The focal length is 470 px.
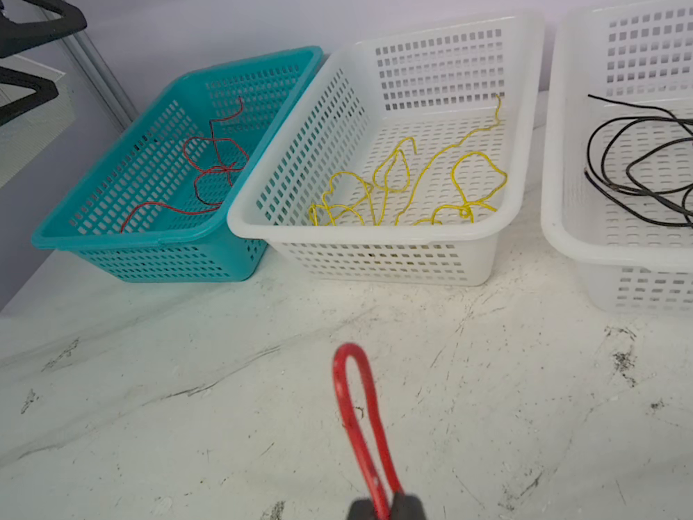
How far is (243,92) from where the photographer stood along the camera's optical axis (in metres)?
0.721

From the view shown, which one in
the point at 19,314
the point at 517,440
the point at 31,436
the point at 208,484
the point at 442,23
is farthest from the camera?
the point at 19,314

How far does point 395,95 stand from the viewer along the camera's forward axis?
2.084 ft

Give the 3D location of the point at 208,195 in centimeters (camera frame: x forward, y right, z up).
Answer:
(68.7, -19.4, 8.7)

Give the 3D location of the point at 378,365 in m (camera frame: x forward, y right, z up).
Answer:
(0.406, 0.029, -0.085)

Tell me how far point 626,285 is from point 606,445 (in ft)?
0.336

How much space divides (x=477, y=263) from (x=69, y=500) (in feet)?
1.308

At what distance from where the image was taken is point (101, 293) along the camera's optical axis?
0.620m

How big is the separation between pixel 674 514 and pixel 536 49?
0.387 metres

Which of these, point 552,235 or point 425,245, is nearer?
point 552,235

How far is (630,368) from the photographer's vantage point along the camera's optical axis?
1.084ft

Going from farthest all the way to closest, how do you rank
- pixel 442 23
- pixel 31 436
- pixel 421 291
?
pixel 442 23, pixel 31 436, pixel 421 291

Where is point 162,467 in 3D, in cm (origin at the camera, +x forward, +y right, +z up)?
(41.5, -15.4, -16.5)

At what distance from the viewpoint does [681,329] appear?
33.5 centimetres

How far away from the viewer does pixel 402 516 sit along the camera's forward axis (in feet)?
0.278

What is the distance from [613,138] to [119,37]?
2.462 feet

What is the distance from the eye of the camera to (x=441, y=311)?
42.0 cm

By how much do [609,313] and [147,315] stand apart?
1.574 feet

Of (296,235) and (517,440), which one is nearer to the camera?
(517,440)

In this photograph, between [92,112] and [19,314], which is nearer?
[19,314]

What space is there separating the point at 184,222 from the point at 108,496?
340mm

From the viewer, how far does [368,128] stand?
2.096 feet

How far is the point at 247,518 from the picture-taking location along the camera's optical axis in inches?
14.19
